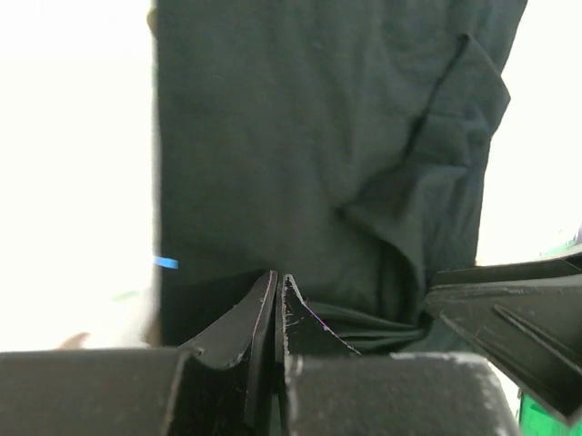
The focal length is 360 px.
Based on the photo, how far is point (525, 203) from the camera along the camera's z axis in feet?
1.20

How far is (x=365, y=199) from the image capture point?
0.18 metres

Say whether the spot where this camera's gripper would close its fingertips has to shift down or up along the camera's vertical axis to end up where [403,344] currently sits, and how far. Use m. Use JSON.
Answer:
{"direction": "down", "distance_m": 0.049}

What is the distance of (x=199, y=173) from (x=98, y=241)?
1.59 inches

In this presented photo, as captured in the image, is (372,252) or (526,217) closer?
(372,252)

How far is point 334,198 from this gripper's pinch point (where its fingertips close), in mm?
49

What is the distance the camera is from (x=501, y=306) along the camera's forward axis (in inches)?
6.89

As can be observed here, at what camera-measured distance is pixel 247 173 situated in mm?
140

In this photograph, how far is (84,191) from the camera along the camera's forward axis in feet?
0.36

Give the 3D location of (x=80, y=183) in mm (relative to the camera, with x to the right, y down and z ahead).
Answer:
(-67, -12, 109)

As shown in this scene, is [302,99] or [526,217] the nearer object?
[302,99]

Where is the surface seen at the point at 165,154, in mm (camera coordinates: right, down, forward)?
(-45, -23, 121)

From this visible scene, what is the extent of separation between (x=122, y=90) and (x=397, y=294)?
16.5 cm

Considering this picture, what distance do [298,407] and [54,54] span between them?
0.12 meters

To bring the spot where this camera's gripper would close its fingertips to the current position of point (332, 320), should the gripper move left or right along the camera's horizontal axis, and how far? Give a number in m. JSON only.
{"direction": "right", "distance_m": 0.026}

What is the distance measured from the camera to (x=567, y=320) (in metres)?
0.16

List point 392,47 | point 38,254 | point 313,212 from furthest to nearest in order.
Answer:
point 392,47 → point 313,212 → point 38,254

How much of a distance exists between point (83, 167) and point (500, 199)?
0.33 metres

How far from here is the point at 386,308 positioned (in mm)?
199

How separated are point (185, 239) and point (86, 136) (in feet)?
0.15

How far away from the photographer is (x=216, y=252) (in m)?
0.14

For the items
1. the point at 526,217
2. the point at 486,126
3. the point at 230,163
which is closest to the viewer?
the point at 230,163

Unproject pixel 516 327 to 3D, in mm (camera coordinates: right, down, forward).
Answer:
(107, 52, 172)

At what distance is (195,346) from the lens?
0.07m

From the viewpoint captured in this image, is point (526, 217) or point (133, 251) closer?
point (133, 251)

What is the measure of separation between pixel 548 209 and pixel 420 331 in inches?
12.47

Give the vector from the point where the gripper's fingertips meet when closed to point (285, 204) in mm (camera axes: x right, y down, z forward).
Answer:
(3, -31, 5)
